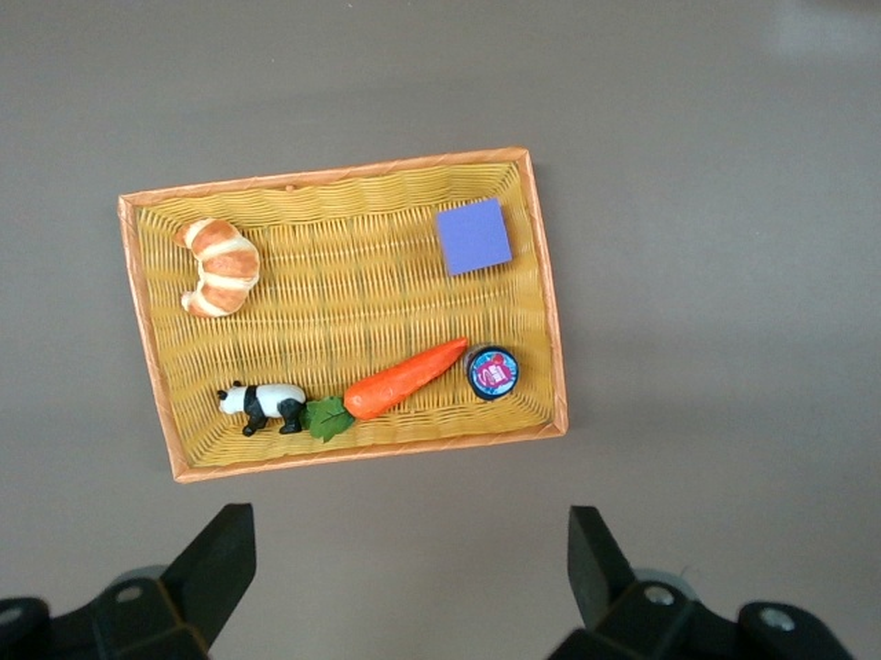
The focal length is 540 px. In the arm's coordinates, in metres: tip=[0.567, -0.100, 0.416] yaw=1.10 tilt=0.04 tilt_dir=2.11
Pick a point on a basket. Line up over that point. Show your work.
Basket: pixel (355, 294)
Where the gripper would land: (426, 377)
Offset right in the image ~ -0.074 m
Offset up in the image ~ 0.087 m
Image right, in the arm's axes = (cos(yaw), sin(yaw)) = (cos(1.10), sin(1.10)) = (0.454, 0.891)
Image up, in the arm's axes = (-sin(yaw), cos(yaw)) = (-0.891, 0.454)
Move = offset right * image right + offset up * image up = -0.074 * (0.454, 0.891) + 0.087 * (-0.891, 0.454) = (-0.111, -0.026) m
Target = tip + move = (0.567, -0.100) + (-0.111, -0.026) = (0.456, -0.126) m
Length of the move = sqrt((-0.111)**2 + (-0.026)**2) = 0.114 m
Lined up to begin with (within 0.02 m)? 0.114 >= 0.02, so no
